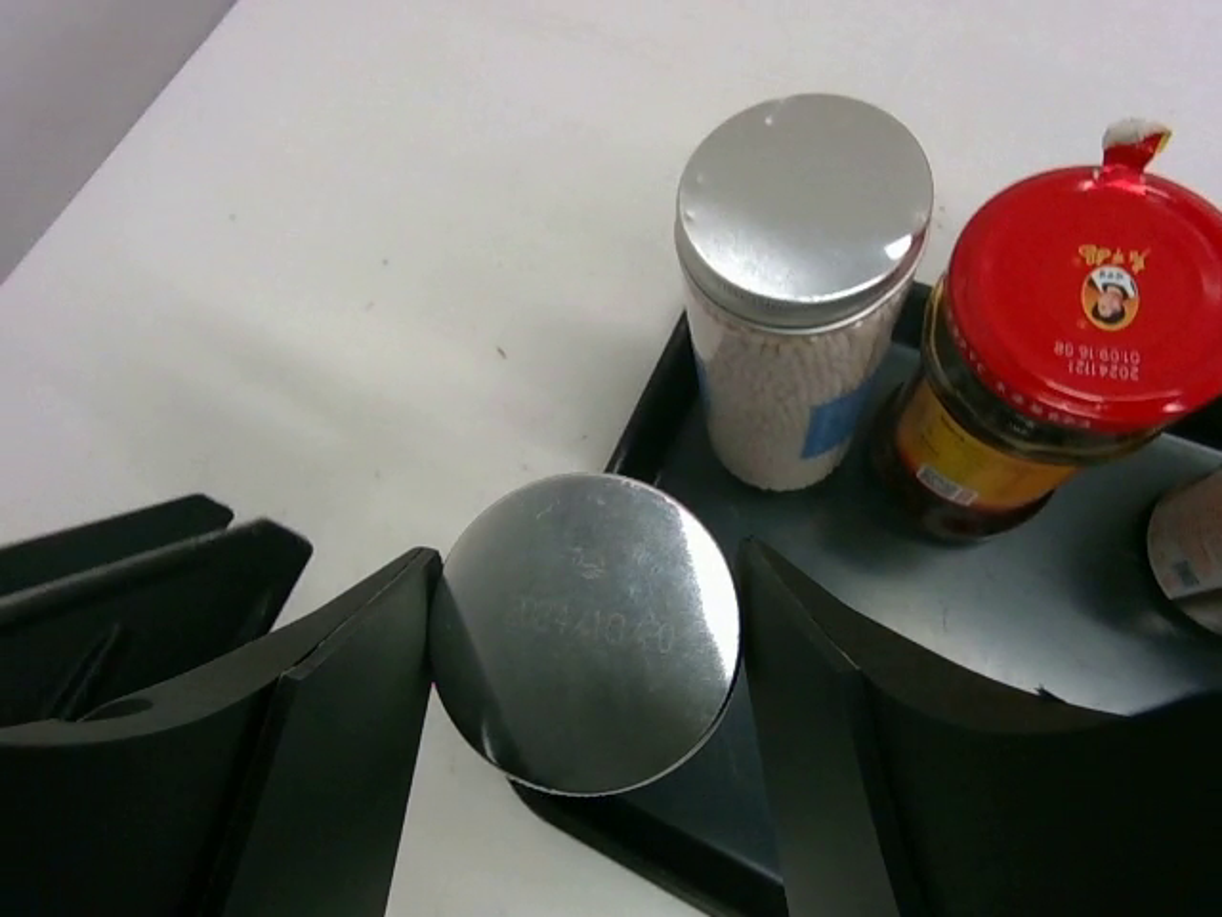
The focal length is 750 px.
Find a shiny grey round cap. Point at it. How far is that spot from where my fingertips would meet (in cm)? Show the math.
Where the fingertips would meet: at (589, 562), depth ≈ 14.9 cm
Shiny grey round cap: at (583, 616), depth ≈ 13.5 cm
Forward = object depth - fingertip depth = 13.5 - 14.9 = -1.4 cm
Right of the fingertips ≈ -0.1 cm
Down from the fingertips ≈ 0.8 cm
Straight-line distance = √(forward² + right² + down²) = √((-1.4)² + (-0.1)² + 0.8²) = 1.6 cm
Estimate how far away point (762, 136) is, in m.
0.17
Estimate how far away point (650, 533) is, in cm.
13.9
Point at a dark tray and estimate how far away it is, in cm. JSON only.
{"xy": [1054, 610], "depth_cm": 27.1}
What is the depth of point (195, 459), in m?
0.35
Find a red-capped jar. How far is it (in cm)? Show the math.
Pixel: (1075, 310)
Edge pixels: (971, 220), (1121, 453)
Size in the image = √((1121 - 971)² + (453 - 220)²) = 277 px
True size ≈ 6.5 cm
Distance from the camera = focal length × true size / size in the image = 750 × 6.5 / 277 = 17.6 cm
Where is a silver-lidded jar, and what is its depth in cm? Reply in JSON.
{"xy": [804, 209], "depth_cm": 16.7}
